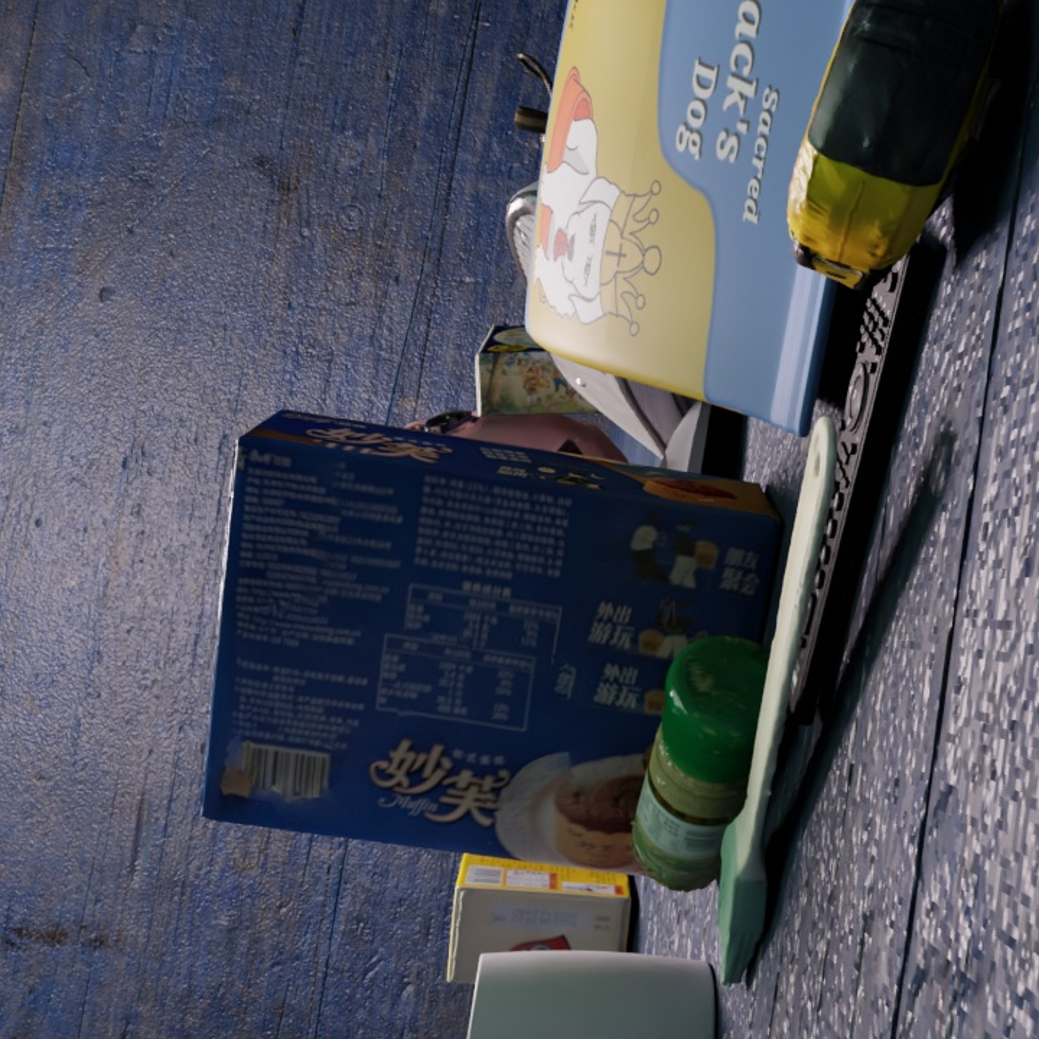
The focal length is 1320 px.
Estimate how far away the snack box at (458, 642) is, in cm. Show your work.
Opposite edges: (227, 550), (765, 631)
Real size ~ 21.9 cm
Apparent size = sqrt((765 - 227)**2 + (631 - 550)**2) = 544 px
Distance from the camera = focal length * real size / apparent size = 1320 * 21.9 / 544 = 53.1 cm
